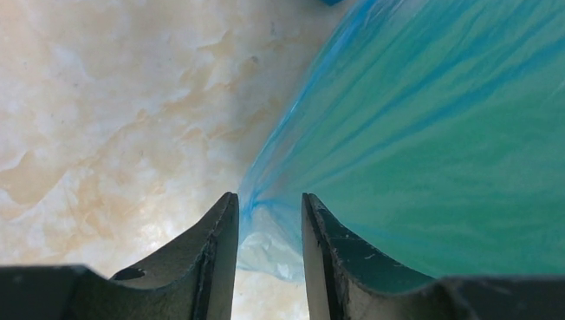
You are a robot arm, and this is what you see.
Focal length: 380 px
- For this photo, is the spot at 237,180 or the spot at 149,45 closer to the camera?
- The spot at 149,45.
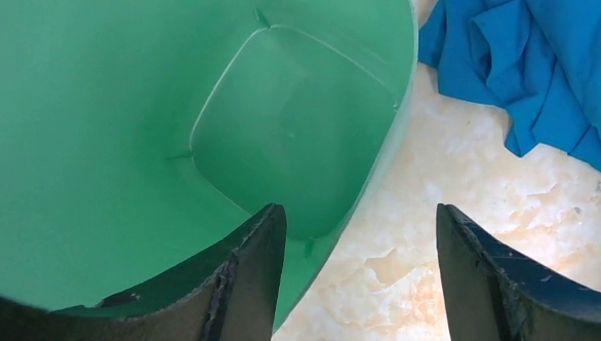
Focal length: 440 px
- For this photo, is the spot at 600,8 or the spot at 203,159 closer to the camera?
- The spot at 600,8.
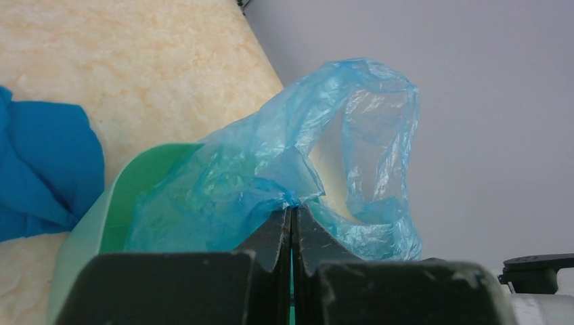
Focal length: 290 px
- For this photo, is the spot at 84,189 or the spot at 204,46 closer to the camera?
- The spot at 84,189.
